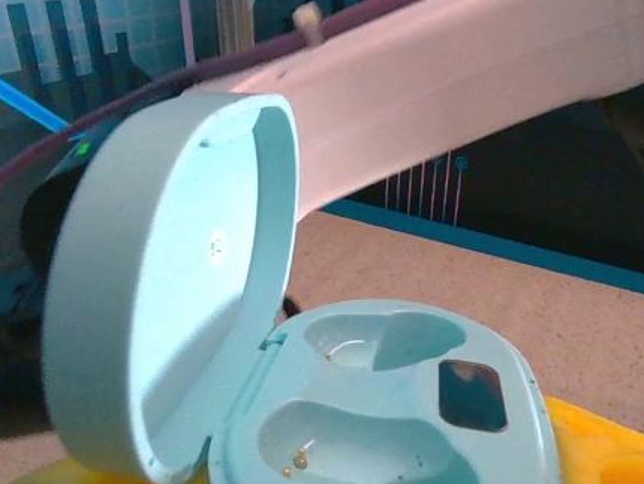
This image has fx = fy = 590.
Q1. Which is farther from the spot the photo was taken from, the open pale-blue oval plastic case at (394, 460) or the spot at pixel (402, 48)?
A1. the spot at pixel (402, 48)

